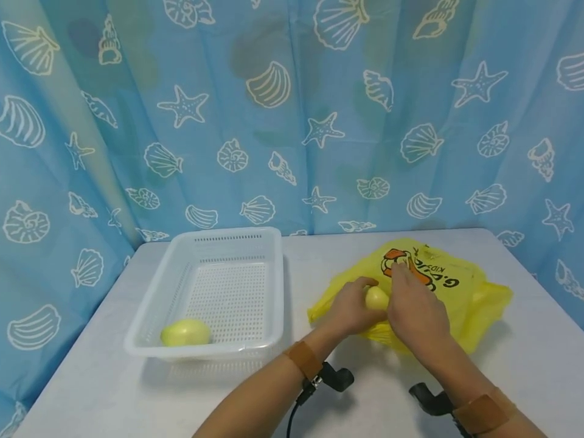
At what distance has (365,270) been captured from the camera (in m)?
0.610

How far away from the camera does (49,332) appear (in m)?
0.584

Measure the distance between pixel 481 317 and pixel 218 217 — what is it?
63.7 cm

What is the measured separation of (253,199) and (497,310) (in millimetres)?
582

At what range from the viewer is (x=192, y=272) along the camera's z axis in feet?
2.425

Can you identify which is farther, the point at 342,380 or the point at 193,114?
the point at 193,114

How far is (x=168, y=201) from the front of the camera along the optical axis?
2.630 ft

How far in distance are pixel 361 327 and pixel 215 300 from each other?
0.344m

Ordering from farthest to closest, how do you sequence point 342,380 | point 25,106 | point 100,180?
1. point 100,180
2. point 25,106
3. point 342,380

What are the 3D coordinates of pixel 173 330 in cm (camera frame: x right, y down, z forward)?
(-21.6, 22.6, 54.6)

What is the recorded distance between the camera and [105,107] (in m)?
0.649

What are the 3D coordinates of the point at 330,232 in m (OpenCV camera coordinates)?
(0.112, 0.043, 0.874)

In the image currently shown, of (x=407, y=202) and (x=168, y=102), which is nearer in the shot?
(x=168, y=102)

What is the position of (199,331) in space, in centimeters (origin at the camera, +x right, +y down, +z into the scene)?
(-17.2, 23.3, 55.7)

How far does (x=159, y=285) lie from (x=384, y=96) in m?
0.630

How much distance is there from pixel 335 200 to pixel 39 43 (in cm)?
71.8

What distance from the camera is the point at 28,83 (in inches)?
22.34

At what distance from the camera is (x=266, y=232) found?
749 mm

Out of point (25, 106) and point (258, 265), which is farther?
point (258, 265)

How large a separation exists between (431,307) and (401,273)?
0.074 metres

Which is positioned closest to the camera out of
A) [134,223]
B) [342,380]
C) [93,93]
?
[342,380]

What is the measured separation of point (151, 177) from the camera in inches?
29.69

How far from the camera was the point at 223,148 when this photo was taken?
704 millimetres
